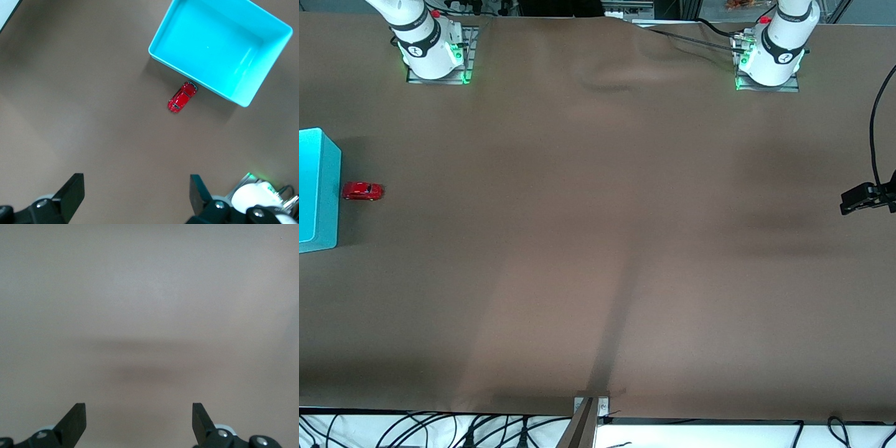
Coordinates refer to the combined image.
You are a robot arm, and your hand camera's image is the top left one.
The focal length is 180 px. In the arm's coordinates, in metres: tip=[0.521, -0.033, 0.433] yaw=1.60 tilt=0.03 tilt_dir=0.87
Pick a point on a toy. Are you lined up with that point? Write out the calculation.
Toy: pixel (182, 97)
Where the gripper would land: (142, 114)
Gap right in the image ≈ 0.117 m
Gap up in the image ≈ 0.051 m
Image right, in the arm's axes = (cos(yaw), sin(yaw)) = (cos(1.60), sin(1.60)) = (-0.029, 1.000)
Image up, in the arm's axes = (-sin(yaw), cos(yaw)) = (-1.000, -0.029)
Move = gap right * image right + gap up * image up = 0.117 * (-0.029, 1.000) + 0.051 * (-1.000, -0.029) = (-0.054, 0.116) m
New position = tip + move = (0.521, -0.033) + (-0.054, 0.116) = (0.467, 0.083) m
Length of the move = sqrt((-0.054)^2 + 0.116^2) = 0.128 m
Lined up (within 0.02 m)? 0.128 >= 0.02, so no
